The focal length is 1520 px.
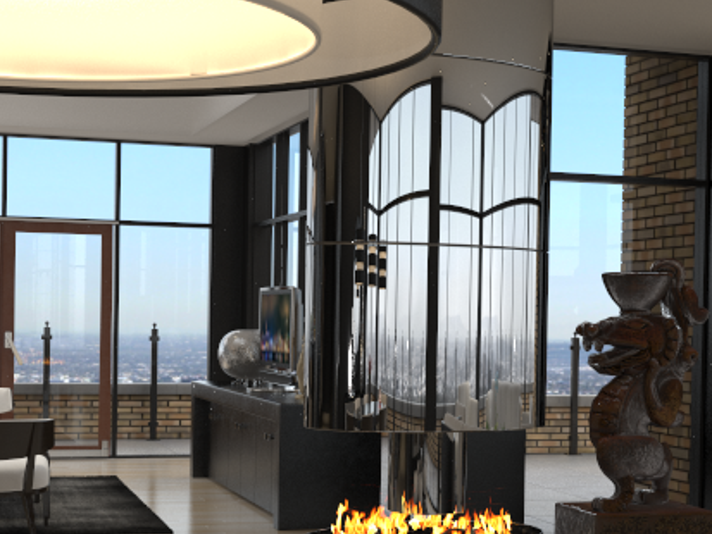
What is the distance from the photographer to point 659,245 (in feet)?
27.3

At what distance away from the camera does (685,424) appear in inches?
328

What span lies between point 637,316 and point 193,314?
644 centimetres

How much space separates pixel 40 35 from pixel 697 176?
7.75m

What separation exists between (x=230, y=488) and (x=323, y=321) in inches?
238

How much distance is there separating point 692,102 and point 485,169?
388cm

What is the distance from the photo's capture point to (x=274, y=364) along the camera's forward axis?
34.0ft

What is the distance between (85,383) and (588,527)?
663cm

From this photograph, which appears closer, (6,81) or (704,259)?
(6,81)

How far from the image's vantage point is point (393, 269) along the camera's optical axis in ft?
15.6

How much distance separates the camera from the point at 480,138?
4854mm

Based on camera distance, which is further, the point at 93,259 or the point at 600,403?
the point at 93,259

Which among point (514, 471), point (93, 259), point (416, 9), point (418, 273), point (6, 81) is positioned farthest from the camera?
point (93, 259)

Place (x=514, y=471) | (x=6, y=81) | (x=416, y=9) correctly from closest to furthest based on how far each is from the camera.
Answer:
1. (x=416, y=9)
2. (x=6, y=81)
3. (x=514, y=471)

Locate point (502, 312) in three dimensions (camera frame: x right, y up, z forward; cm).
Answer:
(47, -15, 489)

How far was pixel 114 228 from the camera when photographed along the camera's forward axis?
13.3 metres

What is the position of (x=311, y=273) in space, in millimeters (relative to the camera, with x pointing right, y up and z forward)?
(-142, -21, 4889)

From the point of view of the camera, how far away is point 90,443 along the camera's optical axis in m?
13.1

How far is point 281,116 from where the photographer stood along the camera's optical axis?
11433 millimetres

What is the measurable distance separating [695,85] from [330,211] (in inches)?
165

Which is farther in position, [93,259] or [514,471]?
[93,259]

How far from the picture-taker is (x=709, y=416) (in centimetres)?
825

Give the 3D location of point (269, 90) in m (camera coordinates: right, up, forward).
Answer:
(-0.06, 0.13, 1.14)
